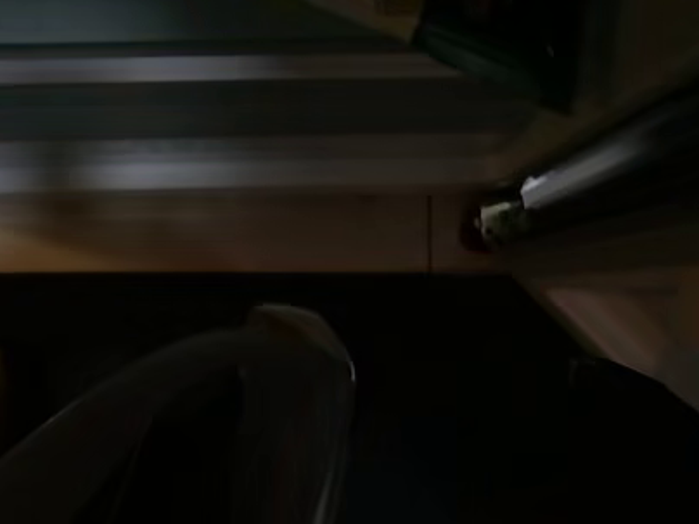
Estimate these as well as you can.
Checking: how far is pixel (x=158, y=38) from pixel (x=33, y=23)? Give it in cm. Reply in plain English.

A straight line from pixel (x=158, y=38) to pixel (x=33, y=23) would be 6.0 cm long.

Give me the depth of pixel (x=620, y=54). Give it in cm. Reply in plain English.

Relative to the camera, pixel (x=620, y=54) sits at a depth of 26.2 cm.

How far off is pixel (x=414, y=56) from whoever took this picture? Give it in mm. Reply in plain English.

From the lens, pixel (x=414, y=56) is about 293 mm away.

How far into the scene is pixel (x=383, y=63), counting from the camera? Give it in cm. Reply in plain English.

Pixel (x=383, y=63) has a depth from the camera of 29.6 cm.

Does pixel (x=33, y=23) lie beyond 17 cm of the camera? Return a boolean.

true

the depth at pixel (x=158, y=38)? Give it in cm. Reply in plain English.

Pixel (x=158, y=38) appears at a camera distance of 31.0 cm.

